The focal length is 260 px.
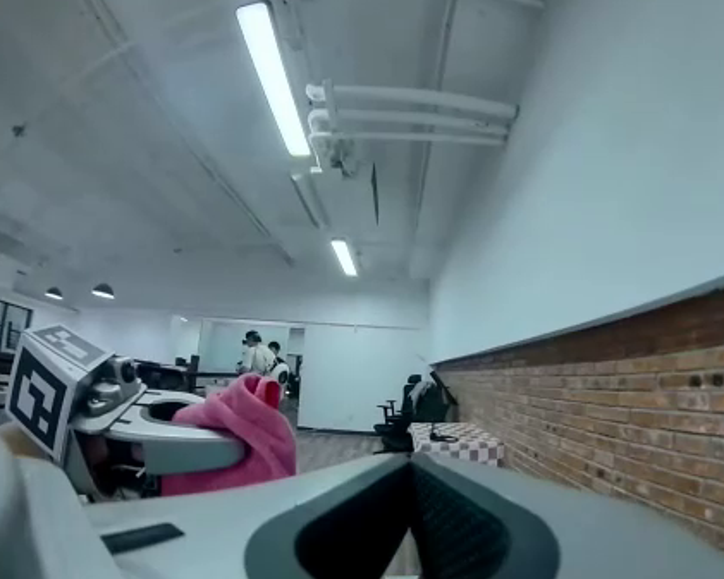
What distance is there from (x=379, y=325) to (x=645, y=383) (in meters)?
4.343

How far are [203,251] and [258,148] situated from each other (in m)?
3.551

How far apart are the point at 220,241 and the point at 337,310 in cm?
257.8

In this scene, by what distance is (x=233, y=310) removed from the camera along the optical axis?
17.505 ft

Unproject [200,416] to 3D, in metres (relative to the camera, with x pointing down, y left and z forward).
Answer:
(0.098, 0.135, 0.185)

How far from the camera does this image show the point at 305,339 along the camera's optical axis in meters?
4.964

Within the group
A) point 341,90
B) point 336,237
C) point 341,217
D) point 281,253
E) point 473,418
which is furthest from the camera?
point 281,253

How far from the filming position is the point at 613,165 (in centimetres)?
54.5

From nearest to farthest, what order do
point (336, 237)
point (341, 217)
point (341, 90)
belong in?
1. point (341, 90)
2. point (341, 217)
3. point (336, 237)

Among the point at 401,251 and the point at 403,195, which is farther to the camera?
the point at 401,251

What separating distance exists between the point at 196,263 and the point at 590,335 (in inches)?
272.19

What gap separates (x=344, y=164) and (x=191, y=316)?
5.230 metres

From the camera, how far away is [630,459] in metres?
0.441

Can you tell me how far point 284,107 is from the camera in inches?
62.81

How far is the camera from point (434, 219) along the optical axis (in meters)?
3.080

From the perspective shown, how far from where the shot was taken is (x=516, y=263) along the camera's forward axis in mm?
1259

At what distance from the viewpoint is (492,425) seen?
163.5 centimetres

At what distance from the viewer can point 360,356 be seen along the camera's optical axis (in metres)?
4.655

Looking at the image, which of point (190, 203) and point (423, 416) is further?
point (190, 203)

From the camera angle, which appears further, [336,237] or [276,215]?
[276,215]

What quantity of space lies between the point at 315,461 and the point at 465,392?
7.027ft

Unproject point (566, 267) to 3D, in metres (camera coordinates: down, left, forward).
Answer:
(-0.106, -0.774, 0.803)

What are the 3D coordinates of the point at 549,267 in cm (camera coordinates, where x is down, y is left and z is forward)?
(-11.5, -79.2, 92.8)
